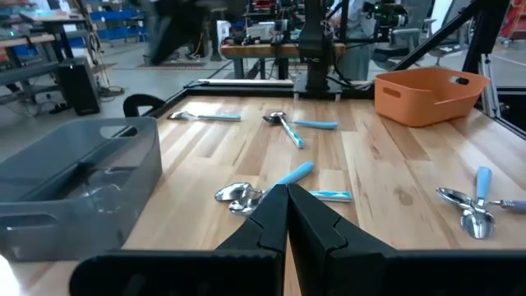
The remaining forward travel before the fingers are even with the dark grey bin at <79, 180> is 25.9 centimeters.
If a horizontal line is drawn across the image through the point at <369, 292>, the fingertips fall above it.
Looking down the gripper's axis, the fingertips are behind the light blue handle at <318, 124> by 42.6 centimeters.
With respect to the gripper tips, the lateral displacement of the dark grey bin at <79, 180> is 28.9 centimeters left.
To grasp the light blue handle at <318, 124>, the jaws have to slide right.
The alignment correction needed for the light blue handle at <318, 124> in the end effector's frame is 9.6 centimeters right and 7.9 centimeters down.
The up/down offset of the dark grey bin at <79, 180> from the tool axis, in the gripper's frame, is 12.2 centimeters down.
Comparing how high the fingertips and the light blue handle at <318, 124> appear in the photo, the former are lower.
